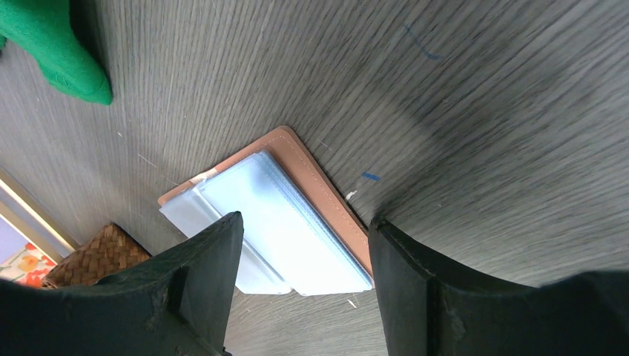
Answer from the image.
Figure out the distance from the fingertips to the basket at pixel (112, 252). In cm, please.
30.1 centimetres
